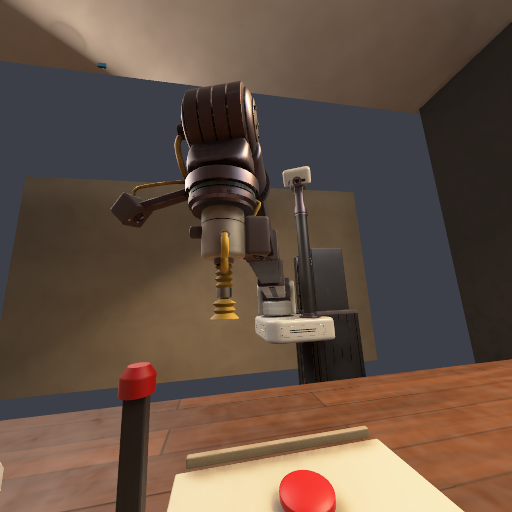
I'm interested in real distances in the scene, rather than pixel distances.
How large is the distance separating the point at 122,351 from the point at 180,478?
326.8cm

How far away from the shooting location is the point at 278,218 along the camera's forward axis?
361.2 cm

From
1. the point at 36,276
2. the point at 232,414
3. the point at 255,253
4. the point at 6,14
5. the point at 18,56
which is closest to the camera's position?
the point at 255,253

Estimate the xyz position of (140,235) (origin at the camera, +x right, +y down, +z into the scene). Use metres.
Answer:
(-1.647, -0.292, 3.176)

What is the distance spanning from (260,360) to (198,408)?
9.314 feet

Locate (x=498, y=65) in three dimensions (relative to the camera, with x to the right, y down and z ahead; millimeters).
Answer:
(1668, -1311, 1533)

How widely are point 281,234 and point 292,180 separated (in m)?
2.598

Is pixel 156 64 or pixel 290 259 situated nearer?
pixel 156 64

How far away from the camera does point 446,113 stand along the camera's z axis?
1.877 meters

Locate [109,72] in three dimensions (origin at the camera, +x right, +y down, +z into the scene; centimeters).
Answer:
(-109.6, -137.2, 166.6)

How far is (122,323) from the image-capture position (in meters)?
2.912

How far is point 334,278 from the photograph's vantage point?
105.4cm

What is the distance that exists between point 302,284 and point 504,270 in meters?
1.583

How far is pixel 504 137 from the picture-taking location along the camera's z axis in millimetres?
1504

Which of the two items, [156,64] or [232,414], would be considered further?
[156,64]

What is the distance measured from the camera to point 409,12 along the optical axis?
1392mm

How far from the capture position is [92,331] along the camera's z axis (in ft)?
9.299

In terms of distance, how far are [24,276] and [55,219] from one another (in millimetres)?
809

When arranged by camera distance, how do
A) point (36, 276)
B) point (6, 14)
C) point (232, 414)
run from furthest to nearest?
point (36, 276)
point (6, 14)
point (232, 414)

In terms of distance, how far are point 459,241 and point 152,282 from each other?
3.358m

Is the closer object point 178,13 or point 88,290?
point 178,13

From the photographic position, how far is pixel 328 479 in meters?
0.199

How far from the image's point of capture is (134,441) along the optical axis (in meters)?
0.158
